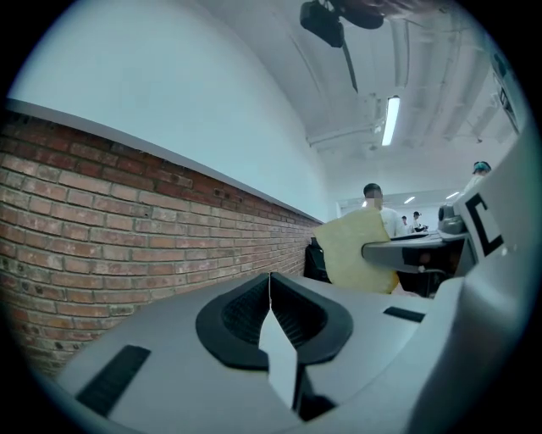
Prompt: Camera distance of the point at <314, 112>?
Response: approximately 1.79 m

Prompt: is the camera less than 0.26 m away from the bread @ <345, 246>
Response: yes

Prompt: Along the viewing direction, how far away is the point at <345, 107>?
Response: approximately 1.61 m

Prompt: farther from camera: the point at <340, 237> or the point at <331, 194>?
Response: the point at <331, 194>

